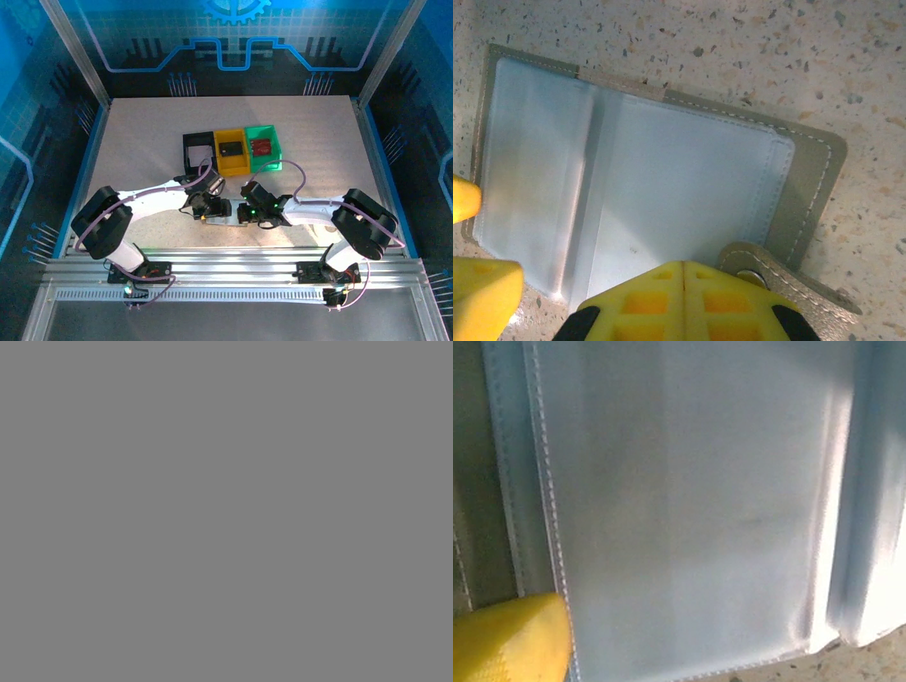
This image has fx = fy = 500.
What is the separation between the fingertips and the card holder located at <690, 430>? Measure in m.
0.038 meters.

